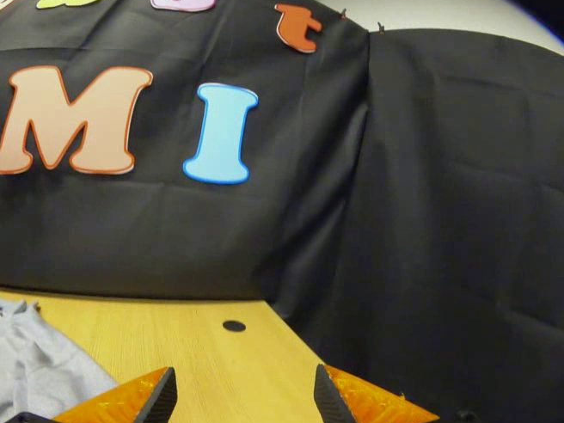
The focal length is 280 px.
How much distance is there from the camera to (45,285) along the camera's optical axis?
0.482 metres

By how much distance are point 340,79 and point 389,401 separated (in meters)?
1.068

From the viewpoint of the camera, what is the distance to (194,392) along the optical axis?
1.064 feet

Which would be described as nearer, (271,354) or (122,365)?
(122,365)

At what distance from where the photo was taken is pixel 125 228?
579 millimetres

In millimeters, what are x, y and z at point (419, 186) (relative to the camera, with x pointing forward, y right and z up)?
(746, 409, 96)

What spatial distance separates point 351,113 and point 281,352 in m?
0.901

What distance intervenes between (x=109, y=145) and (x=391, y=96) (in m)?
0.917

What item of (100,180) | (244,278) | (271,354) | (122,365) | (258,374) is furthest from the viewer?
(244,278)

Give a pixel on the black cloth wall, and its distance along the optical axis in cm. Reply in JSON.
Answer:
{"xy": [472, 197], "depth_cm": 62.1}

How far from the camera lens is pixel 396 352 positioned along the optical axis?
0.648 m

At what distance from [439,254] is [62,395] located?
867mm

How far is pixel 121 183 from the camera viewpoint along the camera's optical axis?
0.572 metres

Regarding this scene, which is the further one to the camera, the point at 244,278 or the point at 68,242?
the point at 244,278

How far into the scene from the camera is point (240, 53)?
714 mm

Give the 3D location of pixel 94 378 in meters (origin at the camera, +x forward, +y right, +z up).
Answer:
(0.253, -0.265, -0.260)

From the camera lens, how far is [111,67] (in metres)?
0.516

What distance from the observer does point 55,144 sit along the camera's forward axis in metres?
0.469
